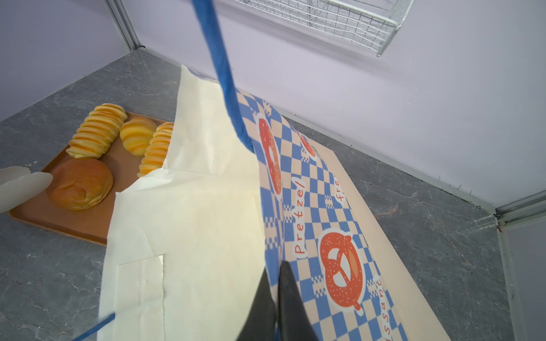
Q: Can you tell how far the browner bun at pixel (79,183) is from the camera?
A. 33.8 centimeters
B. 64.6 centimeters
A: A
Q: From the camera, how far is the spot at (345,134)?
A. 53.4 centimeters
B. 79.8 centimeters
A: A
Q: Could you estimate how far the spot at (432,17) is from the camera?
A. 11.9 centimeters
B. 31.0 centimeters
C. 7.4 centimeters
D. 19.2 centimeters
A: B
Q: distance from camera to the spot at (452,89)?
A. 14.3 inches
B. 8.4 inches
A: A
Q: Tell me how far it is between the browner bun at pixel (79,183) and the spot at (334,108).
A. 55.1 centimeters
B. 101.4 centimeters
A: A
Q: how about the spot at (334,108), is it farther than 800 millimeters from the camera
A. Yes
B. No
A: B
